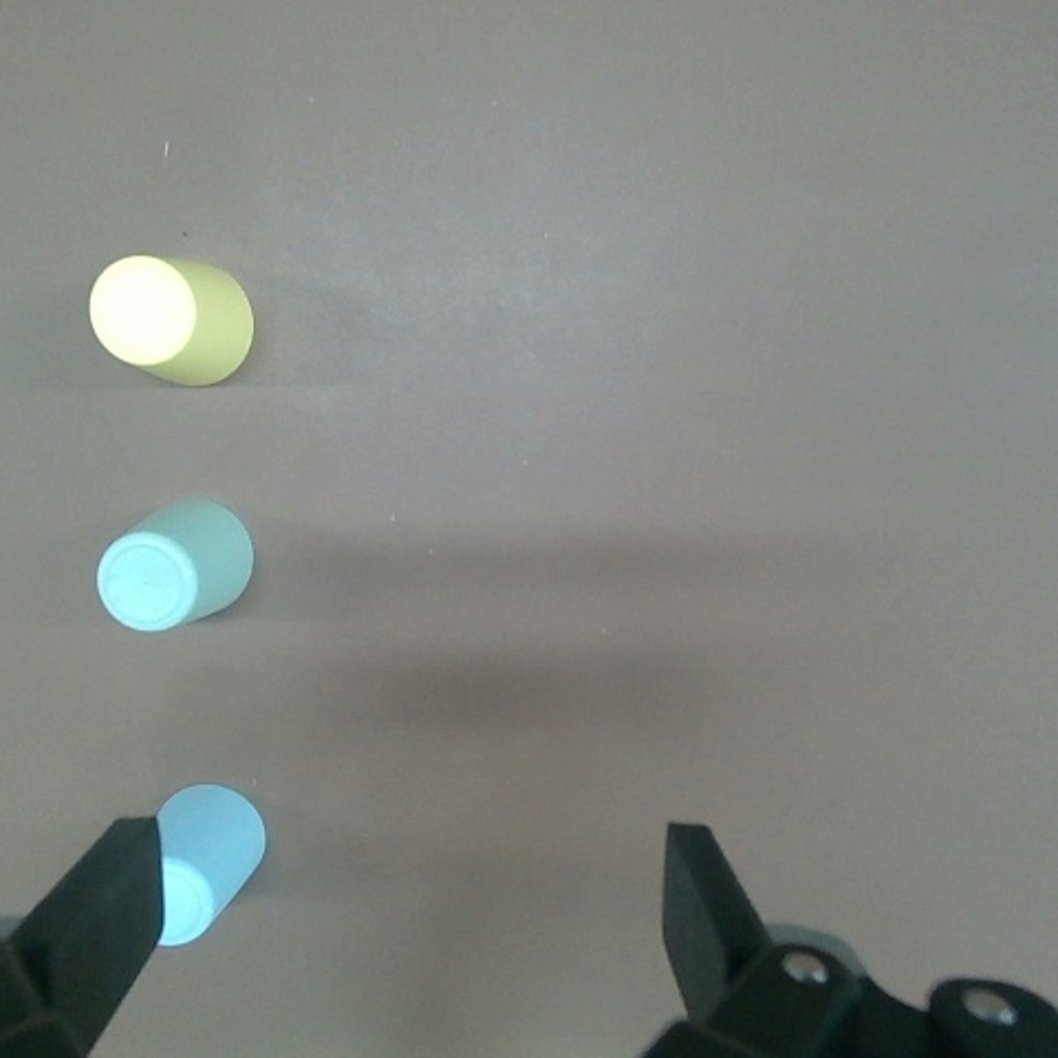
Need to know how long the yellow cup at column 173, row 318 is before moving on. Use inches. around 3.8 in
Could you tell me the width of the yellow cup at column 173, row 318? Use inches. around 2.5 in
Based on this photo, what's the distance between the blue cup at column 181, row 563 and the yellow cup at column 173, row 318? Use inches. around 5.1 in
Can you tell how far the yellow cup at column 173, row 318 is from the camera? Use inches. around 17.6 in
